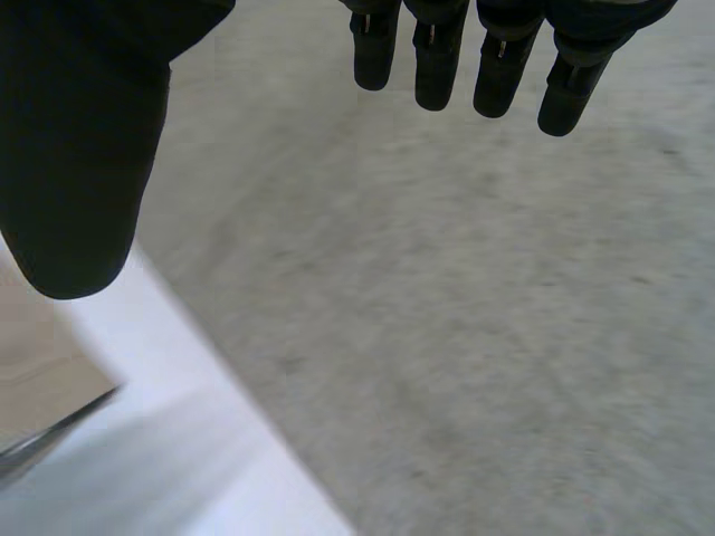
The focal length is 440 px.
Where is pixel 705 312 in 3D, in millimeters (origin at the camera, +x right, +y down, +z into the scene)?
(367, 50, 455)

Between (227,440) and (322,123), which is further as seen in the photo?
(322,123)

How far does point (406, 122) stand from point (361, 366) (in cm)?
30.0

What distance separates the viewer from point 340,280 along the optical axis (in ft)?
1.768

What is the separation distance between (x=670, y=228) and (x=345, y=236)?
35.6cm

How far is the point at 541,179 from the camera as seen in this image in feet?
1.629

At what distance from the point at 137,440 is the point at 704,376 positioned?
0.561 meters

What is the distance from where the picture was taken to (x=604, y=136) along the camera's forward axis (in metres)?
0.487

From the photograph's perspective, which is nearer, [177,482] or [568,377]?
[177,482]

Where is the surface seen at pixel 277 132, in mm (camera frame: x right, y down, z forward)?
(-97, -169, 563)

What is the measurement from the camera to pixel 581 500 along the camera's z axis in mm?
471

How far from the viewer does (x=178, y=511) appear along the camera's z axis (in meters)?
0.364

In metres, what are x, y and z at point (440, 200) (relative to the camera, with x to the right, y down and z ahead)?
(0.102, -0.075, 0.518)

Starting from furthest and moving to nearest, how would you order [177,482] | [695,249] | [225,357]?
[225,357], [695,249], [177,482]

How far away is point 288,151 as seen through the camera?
1.833ft

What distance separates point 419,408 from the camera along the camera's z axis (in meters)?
0.513

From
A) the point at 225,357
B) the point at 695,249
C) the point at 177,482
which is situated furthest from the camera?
the point at 225,357

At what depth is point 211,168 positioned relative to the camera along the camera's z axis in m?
0.579

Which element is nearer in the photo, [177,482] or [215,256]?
[177,482]

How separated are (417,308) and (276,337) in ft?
0.589

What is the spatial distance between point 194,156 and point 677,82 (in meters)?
0.579

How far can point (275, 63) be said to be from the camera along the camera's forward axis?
56.6cm

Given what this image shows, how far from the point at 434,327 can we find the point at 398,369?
6.5 centimetres
